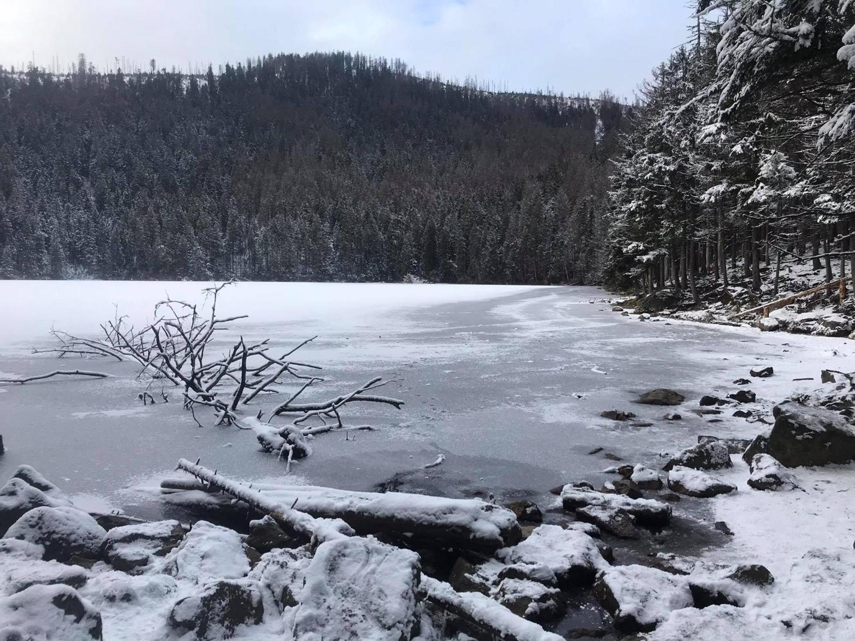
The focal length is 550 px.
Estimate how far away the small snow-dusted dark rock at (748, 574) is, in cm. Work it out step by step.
Opposite edges: (730, 574), (774, 581)
True size: about 28.4 cm
Apparent size = sqrt((774 - 730)^2 + (581 - 574)^2) = 45 px
Depth = focal length * true size / apparent size = 550 * 28.4 / 45 = 347.1 cm
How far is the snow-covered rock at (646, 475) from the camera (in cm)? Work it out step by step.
Opposite edges: (632, 472), (662, 487)
True size: about 33.4 cm
Apparent size = sqrt((662 - 632)^2 + (487 - 472)^2) = 34 px
Depth = focal length * true size / apparent size = 550 * 33.4 / 34 = 540.3 cm
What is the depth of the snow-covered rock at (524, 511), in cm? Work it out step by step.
Opposite edges: (505, 506), (540, 509)
True size: about 31.1 cm
Apparent size = sqrt((540 - 505)^2 + (509 - 506)^2) = 35 px
Depth = focal length * true size / apparent size = 550 * 31.1 / 35 = 488.7 cm
